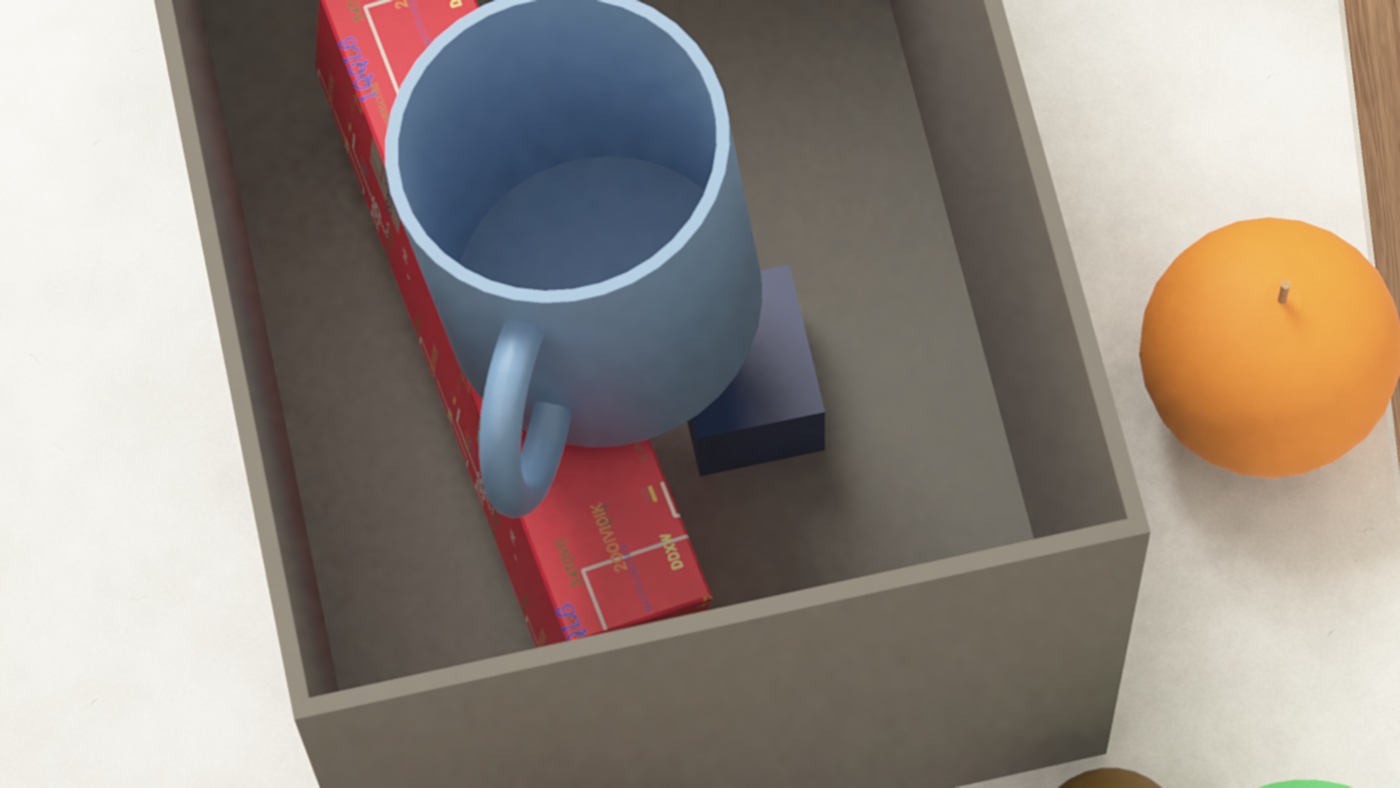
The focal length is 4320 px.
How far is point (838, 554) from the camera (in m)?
1.166
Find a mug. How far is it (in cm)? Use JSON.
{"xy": [568, 201], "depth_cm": 112.6}
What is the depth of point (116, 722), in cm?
115.7
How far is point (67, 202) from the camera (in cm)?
121.5
